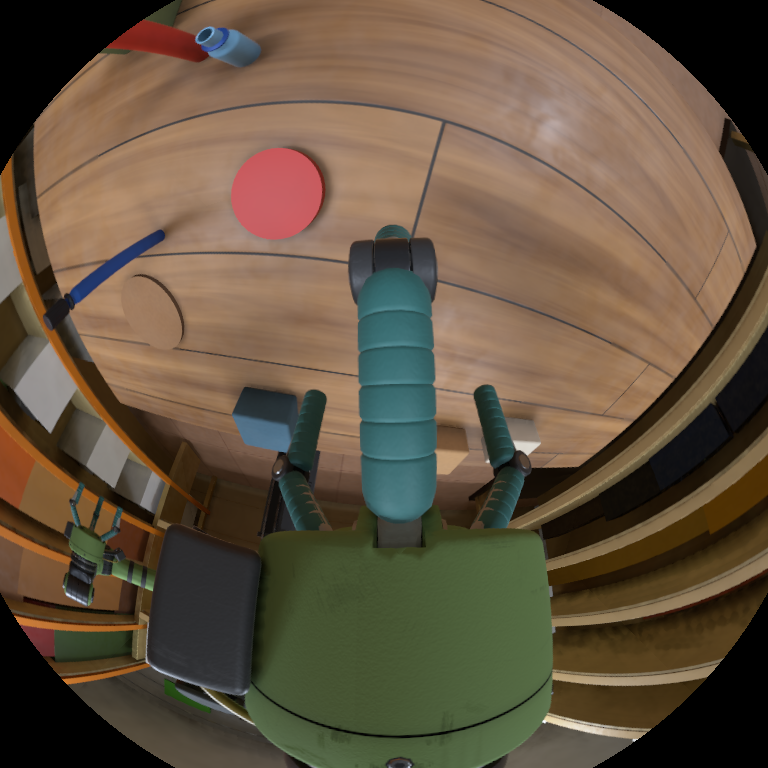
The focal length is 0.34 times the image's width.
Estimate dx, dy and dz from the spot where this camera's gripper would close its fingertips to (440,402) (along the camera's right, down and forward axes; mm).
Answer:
(58, 36, 170)

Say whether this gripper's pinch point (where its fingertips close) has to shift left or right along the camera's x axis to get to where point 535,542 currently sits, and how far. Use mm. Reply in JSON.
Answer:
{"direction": "right", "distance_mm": 25}

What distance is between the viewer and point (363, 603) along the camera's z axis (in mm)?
30

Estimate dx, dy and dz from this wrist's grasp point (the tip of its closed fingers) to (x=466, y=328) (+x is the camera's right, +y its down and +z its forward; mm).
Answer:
(67, -35, 93)

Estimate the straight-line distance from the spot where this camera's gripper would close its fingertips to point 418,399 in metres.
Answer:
0.09

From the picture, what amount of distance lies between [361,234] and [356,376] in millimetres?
146

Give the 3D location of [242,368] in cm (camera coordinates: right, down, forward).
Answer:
(-16.0, -1.8, 26.8)

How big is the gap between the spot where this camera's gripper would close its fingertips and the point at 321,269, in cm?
10.8

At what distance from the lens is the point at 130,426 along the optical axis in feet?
5.65

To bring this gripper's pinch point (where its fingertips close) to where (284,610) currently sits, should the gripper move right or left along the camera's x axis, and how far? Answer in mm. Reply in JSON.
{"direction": "left", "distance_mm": 25}

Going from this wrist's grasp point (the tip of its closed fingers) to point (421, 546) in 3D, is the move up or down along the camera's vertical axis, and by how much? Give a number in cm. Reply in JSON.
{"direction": "down", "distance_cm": 4.6}

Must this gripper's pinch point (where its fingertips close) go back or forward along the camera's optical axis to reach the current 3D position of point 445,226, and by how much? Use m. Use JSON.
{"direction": "forward", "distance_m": 0.028}

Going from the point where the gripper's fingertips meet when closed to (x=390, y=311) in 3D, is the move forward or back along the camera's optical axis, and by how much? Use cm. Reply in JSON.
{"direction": "back", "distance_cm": 9.0}

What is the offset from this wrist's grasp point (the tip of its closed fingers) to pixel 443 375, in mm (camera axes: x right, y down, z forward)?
(55, 6, 137)

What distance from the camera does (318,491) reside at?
2750 millimetres

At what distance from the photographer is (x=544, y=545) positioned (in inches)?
116.43

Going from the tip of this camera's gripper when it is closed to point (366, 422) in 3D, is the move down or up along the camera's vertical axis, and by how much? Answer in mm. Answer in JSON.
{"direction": "down", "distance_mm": 21}

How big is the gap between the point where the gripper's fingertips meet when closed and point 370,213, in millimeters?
107

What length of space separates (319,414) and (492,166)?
0.20m

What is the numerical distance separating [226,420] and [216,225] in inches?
11.33
